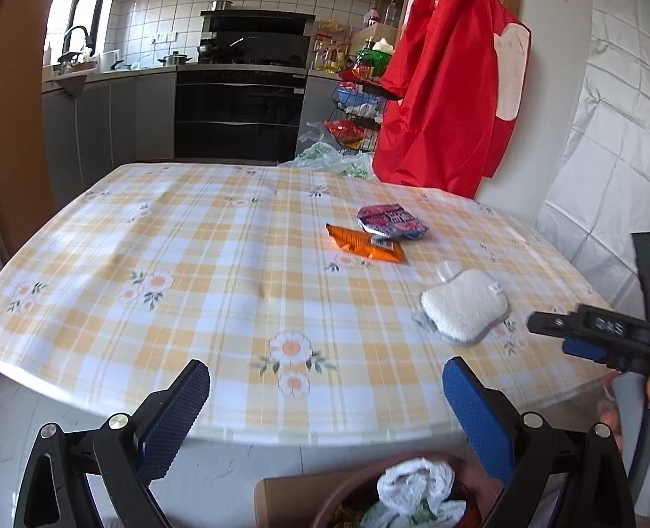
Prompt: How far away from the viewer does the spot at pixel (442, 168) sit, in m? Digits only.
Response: 0.685

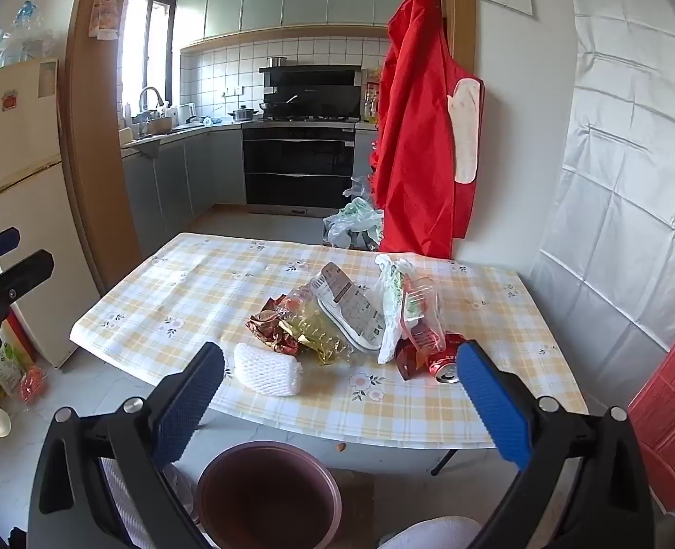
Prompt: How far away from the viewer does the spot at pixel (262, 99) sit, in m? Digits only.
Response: 2.326

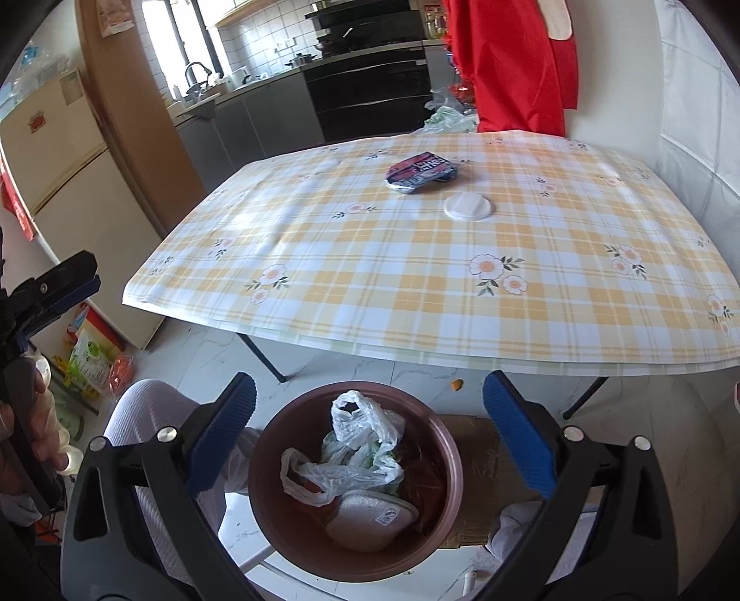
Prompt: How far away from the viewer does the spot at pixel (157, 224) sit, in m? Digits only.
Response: 1.052

